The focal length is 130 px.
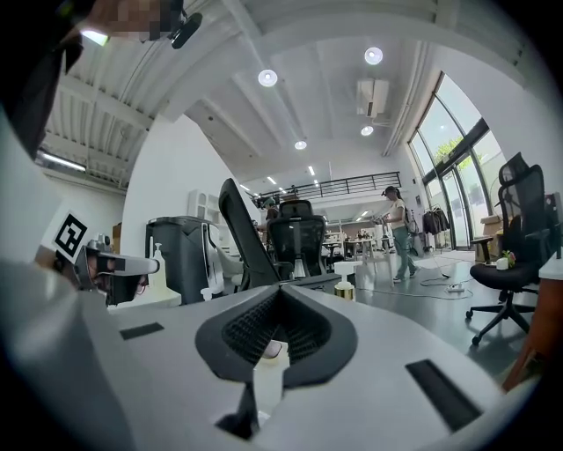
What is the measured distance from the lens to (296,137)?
5760 mm

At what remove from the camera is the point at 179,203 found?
202.4 centimetres

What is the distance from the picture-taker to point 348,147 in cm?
549.9

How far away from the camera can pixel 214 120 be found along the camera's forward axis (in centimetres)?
442.9

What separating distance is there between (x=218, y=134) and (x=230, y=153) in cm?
136.2

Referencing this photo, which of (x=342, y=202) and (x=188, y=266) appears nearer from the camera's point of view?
(x=188, y=266)

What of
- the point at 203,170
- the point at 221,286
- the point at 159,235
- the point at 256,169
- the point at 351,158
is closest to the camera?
the point at 159,235

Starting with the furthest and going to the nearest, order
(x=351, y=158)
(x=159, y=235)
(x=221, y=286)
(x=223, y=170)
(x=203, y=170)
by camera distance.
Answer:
(x=351, y=158) > (x=223, y=170) > (x=203, y=170) > (x=221, y=286) > (x=159, y=235)

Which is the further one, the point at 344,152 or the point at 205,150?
the point at 344,152

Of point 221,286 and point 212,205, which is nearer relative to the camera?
point 221,286

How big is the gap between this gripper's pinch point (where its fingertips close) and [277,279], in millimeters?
280

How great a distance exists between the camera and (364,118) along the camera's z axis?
3.856 metres

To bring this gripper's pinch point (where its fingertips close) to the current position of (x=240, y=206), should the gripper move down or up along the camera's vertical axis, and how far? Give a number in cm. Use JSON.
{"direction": "up", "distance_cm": 9.6}

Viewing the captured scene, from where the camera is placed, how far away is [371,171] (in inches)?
200.81

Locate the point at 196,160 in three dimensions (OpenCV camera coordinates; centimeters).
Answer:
(-189.9, -135.7, 249.5)

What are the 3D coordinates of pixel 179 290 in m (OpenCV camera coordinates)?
(-0.883, 0.588, 0.905)

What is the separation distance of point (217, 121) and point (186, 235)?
5929 millimetres

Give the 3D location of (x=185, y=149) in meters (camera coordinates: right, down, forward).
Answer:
(-1.986, -1.486, 2.161)

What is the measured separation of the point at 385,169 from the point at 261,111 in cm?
584.7

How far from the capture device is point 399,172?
4.270 metres

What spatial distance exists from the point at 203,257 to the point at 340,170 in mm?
6442

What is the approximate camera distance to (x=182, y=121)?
203.0 cm

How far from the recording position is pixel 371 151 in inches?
198.49

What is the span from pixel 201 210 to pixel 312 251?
233.5cm

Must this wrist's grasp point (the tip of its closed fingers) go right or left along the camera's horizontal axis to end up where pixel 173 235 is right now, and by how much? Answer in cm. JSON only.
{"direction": "left", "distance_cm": 94.3}

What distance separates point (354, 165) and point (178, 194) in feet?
21.707

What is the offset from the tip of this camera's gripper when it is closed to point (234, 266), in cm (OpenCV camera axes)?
(-43.1, 35.3, 103.6)
